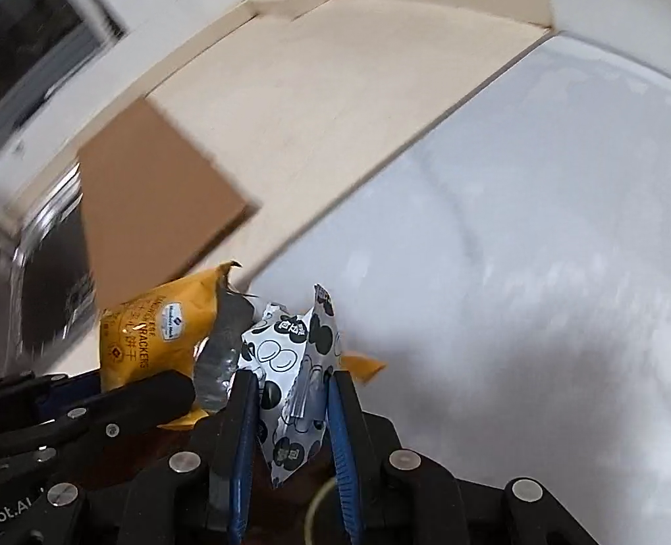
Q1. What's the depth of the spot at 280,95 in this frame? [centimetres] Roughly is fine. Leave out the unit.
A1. 40

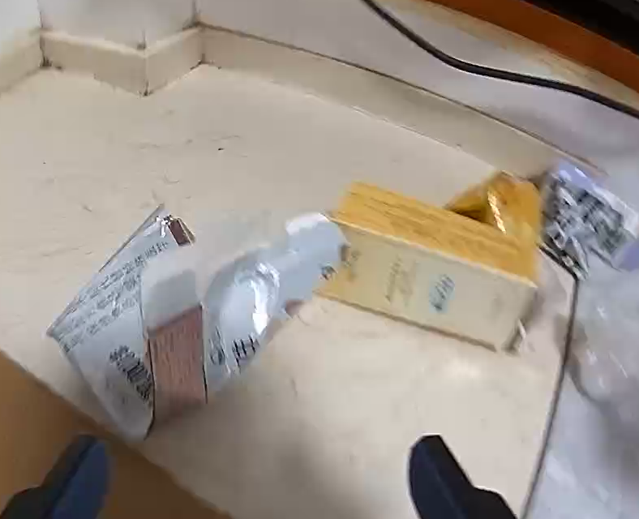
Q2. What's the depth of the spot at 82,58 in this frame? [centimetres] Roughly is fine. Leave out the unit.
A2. 45

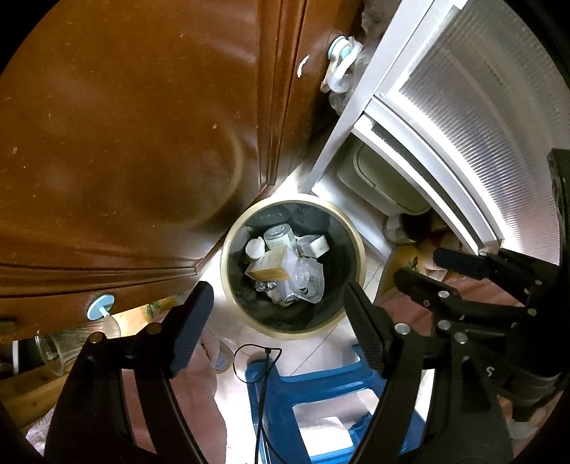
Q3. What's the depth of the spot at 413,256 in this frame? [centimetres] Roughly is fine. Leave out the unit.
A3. 41

